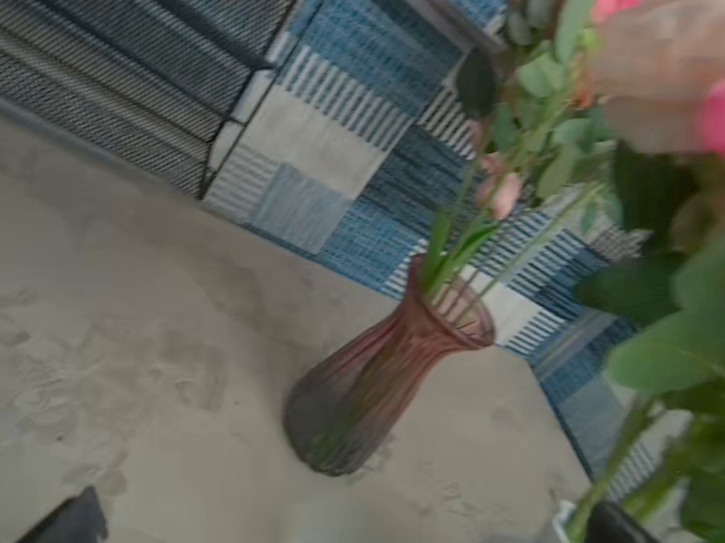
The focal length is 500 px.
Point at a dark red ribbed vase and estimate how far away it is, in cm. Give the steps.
Location: (348, 401)
Edges: (293, 448), (468, 286)
Size in the image = √((468 − 293)² + (448 − 286)²) = 238 px
Actual size ≈ 22.6 cm
Distance from the camera = focal length × actual size / size in the image = 500 × 22.6 / 238 = 47.5 cm
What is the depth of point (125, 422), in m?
0.412
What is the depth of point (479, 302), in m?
0.473
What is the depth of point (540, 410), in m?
0.907
